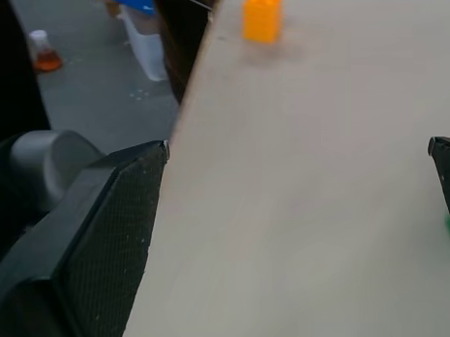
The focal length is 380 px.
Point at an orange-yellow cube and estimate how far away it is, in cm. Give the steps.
Position in the image: (262, 12)
Edges: (243, 16), (281, 16)
Size in the image = 281 − 243 = 38 px
Real size ≈ 3.7 cm
Depth = focal length × real size ÷ size in the image = 380 × 3.7 ÷ 38 = 37.0 cm
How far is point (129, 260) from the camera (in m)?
0.075
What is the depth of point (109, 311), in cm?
6.6
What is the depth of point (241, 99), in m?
0.306
